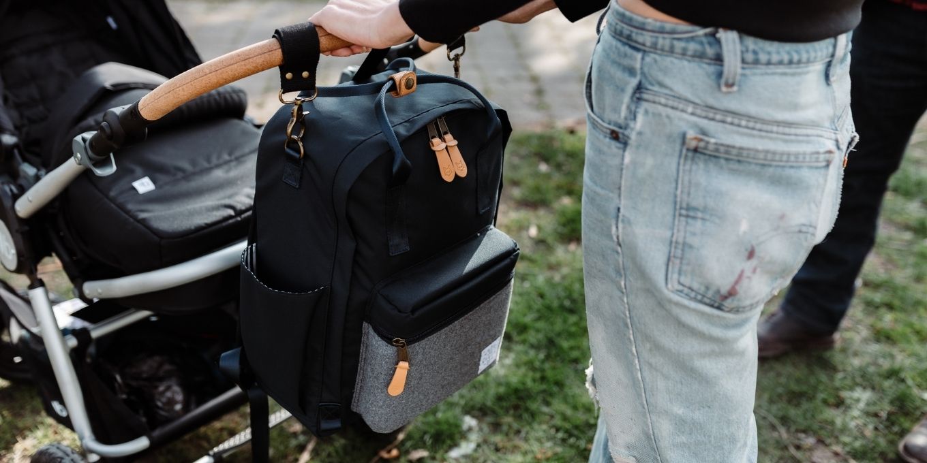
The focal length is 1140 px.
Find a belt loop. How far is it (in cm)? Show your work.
Pixel: (729, 59)
Opposite edges: (728, 28), (731, 92)
Span in pixels = sqrt((731 - 728)**2 + (92 - 28)**2) = 64 px
Real span ~ 5.6 cm
Depth = focal length * real span / span in pixels = 1140 * 5.6 / 64 = 99.8 cm
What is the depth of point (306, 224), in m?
1.254
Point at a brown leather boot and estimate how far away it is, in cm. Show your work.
Pixel: (789, 336)
Opposite edges: (756, 333), (833, 341)
Span in pixels = sqrt((833 - 756)**2 + (341 - 333)**2) = 77 px
Real span ~ 13.2 cm
Depth = focal length * real span / span in pixels = 1140 * 13.2 / 77 = 195.4 cm
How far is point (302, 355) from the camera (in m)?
1.293
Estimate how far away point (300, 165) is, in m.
1.232
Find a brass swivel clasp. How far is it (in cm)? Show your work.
Pixel: (296, 120)
Opposite edges: (298, 97), (299, 157)
Span in pixels = sqrt((299 - 298)**2 + (157 - 97)**2) = 60 px
Real span ~ 6.6 cm
Depth = focal length * real span / span in pixels = 1140 * 6.6 / 60 = 125.4 cm
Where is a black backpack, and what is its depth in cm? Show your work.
Pixel: (373, 244)
Opposite edges: (368, 425), (379, 56)
Span in pixels = sqrt((379 - 368)**2 + (425 - 56)**2) = 369 px
Real span ~ 41.6 cm
Depth = focal length * real span / span in pixels = 1140 * 41.6 / 369 = 128.5 cm
